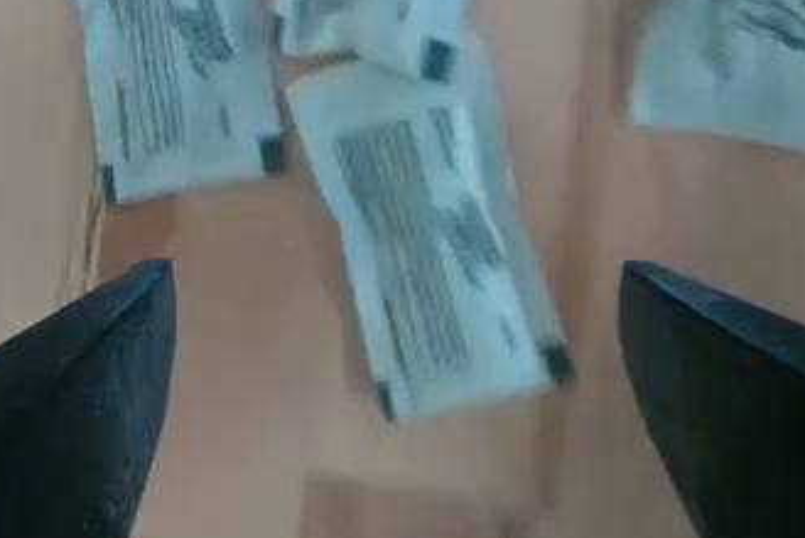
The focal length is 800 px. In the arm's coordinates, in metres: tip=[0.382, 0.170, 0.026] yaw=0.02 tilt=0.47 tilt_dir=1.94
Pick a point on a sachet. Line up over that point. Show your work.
Sachet: at (430, 241)
Where the gripper would land: (425, 273)
Error right in the image ≈ 0.001 m
Error up in the image ≈ 0.005 m
Image right, in the arm's axes = (cos(yaw), sin(yaw)) = (cos(0.02), sin(0.02)) = (1.000, 0.020)
Image up, in the arm's axes = (-sin(yaw), cos(yaw)) = (-0.020, 1.000)
Move = error right · image right + error up · image up = 0.001 · (1.000, 0.020) + 0.005 · (-0.020, 1.000) = (0.001, 0.005) m
New position = tip + move = (0.382, 0.170) + (0.001, 0.005) = (0.383, 0.175) m
Length of the move = √(0.001² + 0.005²) = 0.005 m
Lined up before moving (within 0.02 m)? 0.005 < 0.02, so yes
